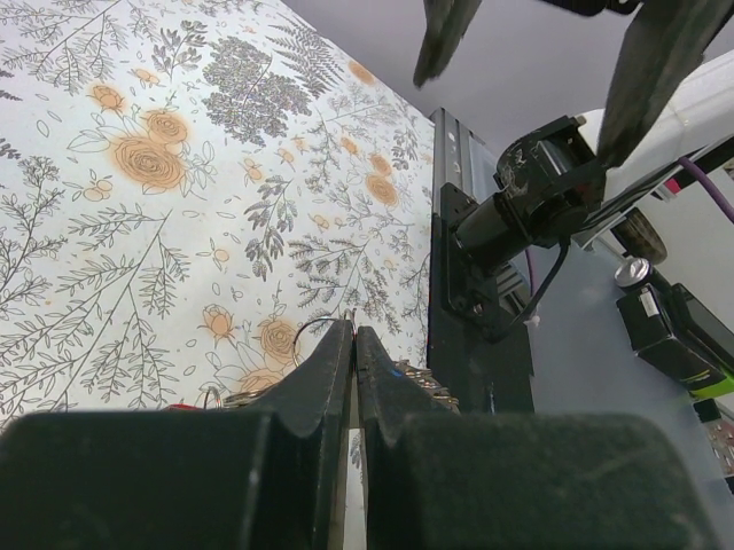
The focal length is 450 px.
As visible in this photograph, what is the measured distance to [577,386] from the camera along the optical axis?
462mm

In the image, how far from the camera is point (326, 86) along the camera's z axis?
1.611ft

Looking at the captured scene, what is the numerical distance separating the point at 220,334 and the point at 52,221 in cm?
10.2

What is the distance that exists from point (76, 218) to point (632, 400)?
582 millimetres

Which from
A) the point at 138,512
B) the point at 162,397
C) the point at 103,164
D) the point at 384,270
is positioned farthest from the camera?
the point at 384,270

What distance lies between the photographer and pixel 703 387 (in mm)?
643

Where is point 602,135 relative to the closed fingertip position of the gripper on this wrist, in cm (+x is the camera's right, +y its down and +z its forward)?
(5.8, -5.1, -4.6)

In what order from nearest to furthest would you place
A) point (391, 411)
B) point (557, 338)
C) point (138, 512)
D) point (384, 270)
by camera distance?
point (138, 512) < point (391, 411) < point (384, 270) < point (557, 338)

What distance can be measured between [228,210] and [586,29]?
542 millimetres

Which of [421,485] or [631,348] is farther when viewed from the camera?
[631,348]

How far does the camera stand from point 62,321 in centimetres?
20.4

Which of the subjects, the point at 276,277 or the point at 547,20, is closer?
the point at 276,277

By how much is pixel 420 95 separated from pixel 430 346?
44.0cm

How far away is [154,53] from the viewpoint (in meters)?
0.35

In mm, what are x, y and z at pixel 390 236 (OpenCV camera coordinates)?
(29, -38, 404)

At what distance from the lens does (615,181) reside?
36.7 centimetres

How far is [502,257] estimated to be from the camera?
0.44 metres

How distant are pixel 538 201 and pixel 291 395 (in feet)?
1.11

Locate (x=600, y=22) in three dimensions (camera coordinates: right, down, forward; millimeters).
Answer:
(308, -327, 566)

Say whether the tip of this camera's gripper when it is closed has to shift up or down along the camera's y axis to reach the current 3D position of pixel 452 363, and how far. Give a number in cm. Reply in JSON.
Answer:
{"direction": "down", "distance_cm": 5.0}

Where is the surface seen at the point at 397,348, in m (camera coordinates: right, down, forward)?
(0.029, 0.051, 0.328)

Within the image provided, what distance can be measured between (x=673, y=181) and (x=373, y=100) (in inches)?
45.44

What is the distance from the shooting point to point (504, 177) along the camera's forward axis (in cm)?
40.3

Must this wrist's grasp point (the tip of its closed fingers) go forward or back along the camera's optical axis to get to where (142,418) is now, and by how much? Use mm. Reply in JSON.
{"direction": "back", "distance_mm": 116}

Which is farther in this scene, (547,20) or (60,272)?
(547,20)

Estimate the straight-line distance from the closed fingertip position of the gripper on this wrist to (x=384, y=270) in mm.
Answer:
224

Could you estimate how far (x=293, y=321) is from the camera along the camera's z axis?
285 mm
